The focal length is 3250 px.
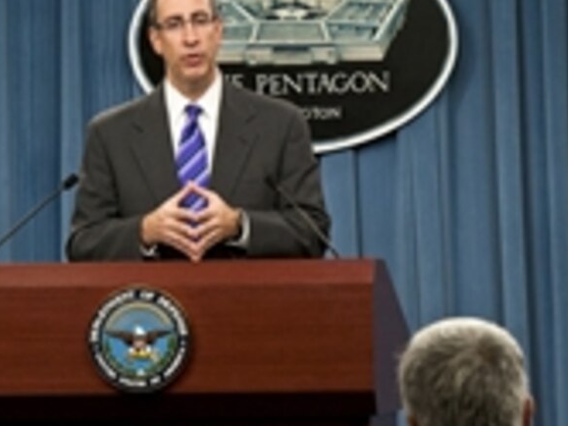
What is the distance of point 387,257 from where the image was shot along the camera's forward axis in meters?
11.2

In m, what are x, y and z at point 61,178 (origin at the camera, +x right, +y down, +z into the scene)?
(-0.78, -0.12, 11.41)

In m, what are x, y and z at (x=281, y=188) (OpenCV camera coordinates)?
(-0.01, -0.05, 7.42)

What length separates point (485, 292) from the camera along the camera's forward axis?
11.2 meters

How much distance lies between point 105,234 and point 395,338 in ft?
2.40

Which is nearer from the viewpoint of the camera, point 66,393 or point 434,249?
point 66,393

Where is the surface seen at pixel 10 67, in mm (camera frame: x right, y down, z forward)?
(-962, -512, 11459)

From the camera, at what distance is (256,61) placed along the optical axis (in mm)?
11418

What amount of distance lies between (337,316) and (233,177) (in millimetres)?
1621

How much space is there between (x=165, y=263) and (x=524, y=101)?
5.18m

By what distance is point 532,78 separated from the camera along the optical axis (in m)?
11.2

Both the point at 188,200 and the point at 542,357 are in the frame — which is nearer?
the point at 188,200

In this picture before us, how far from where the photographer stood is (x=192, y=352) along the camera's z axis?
238 inches

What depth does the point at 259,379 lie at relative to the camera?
6.02 metres

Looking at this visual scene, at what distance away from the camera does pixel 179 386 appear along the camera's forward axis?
602 centimetres

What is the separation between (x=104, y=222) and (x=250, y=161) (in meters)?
0.56

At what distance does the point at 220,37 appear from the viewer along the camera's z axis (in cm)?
807

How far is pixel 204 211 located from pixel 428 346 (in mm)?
2354

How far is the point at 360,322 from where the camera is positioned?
19.8 ft

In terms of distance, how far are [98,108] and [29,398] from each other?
17.7 feet

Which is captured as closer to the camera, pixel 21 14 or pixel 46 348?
pixel 46 348
